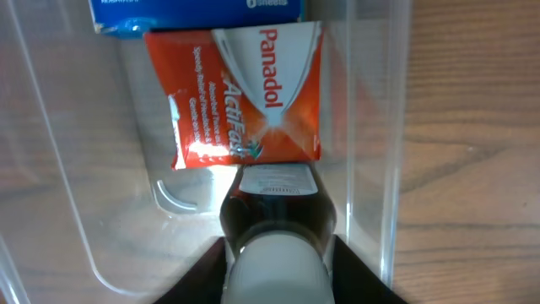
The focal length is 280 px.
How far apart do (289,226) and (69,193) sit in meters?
0.17

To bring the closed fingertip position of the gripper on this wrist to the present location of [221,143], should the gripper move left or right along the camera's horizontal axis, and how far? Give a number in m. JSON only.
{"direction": "left", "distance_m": 0.023}

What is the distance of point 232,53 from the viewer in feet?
0.38

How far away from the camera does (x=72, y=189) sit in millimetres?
184

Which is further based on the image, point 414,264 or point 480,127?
point 414,264

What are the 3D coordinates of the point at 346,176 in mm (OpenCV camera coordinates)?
(52, 17, 190)

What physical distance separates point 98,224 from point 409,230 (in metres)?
0.23

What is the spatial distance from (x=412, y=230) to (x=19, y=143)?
27.7cm

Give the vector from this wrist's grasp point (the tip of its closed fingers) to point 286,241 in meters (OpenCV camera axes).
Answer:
(0.005, -0.009, -0.020)

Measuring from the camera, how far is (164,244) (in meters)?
0.20

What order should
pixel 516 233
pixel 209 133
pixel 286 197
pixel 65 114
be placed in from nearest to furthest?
pixel 286 197 < pixel 209 133 < pixel 65 114 < pixel 516 233

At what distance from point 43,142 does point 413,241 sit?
0.880 ft

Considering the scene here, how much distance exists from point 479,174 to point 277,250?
19.1 cm

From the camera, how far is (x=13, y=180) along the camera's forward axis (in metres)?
0.18

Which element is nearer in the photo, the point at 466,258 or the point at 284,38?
the point at 284,38

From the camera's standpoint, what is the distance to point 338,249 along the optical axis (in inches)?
3.11

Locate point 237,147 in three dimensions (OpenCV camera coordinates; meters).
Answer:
(-0.016, -0.002, 0.129)

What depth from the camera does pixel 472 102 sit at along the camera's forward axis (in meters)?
0.18

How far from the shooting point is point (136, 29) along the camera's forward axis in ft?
0.42

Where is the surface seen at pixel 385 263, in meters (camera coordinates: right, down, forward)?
(0.088, 0.087, 0.213)

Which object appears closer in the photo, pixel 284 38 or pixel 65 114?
pixel 284 38

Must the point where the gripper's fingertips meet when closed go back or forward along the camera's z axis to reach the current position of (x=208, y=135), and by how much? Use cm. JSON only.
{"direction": "forward", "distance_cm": 3.2}

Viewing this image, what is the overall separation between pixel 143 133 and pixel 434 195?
0.677 ft

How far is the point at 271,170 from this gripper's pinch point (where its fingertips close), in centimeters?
3.9

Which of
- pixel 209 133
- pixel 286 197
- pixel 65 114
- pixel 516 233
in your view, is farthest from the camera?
pixel 516 233

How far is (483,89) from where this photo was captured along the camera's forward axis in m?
0.18

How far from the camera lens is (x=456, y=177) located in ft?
0.64
